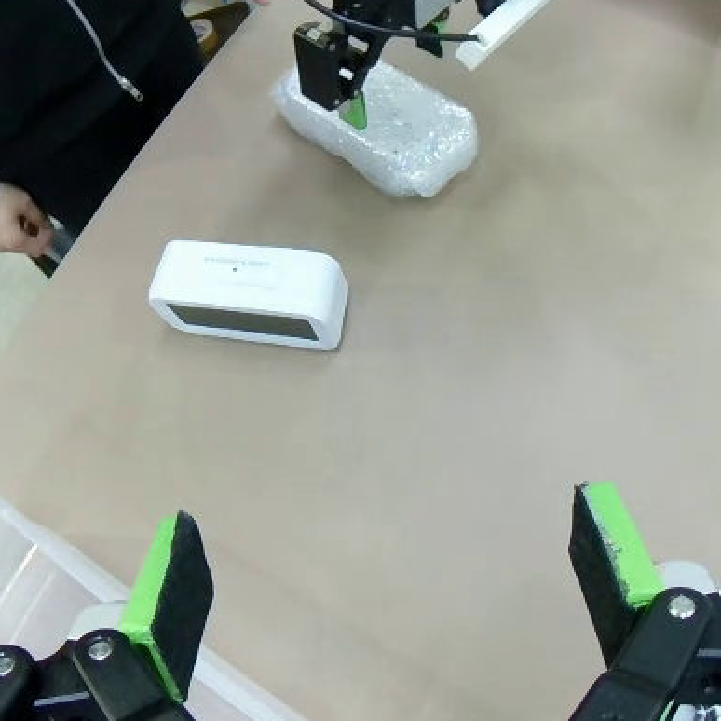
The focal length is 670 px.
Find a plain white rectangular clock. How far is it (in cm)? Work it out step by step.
Position in the image: (246, 293)
Opposite edges: (152, 279), (345, 304)
Apparent size = √((345 − 152)² + (304 − 279)²) = 195 px
Actual size ≈ 13.8 cm
Depth = focal length × actual size ÷ apparent size = 670 × 13.8 ÷ 195 = 47.4 cm
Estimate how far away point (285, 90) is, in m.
0.535
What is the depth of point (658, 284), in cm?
47.7
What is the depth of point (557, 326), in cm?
47.9
